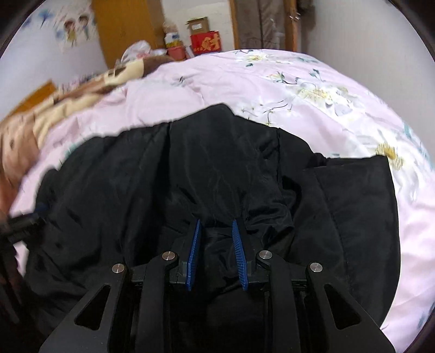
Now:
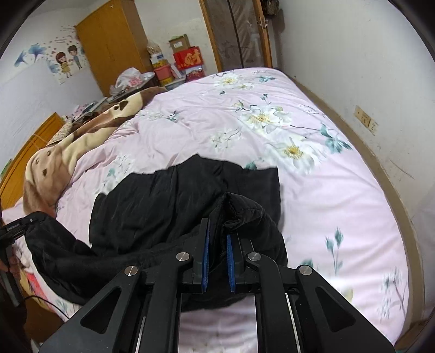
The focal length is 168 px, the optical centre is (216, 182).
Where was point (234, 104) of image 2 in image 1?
[269, 75]
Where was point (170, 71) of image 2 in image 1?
[184, 53]
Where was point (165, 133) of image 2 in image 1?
[160, 97]
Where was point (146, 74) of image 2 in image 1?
[157, 51]
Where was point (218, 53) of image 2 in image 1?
[239, 42]
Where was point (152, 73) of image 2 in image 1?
[164, 51]
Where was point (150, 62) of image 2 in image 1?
[164, 41]
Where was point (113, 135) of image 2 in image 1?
[99, 104]
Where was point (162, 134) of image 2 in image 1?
[156, 98]
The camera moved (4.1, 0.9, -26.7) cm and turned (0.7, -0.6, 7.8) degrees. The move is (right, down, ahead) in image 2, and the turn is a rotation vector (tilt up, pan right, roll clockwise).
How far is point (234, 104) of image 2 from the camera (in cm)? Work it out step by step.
Same point in image 1: (269, 75)
Lens distortion: too large to triangulate
Depth ≈ 67.2 cm
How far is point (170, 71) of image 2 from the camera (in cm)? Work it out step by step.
Same point in image 1: (184, 53)
Lens distortion: too large to triangulate
Depth ≈ 207.1 cm
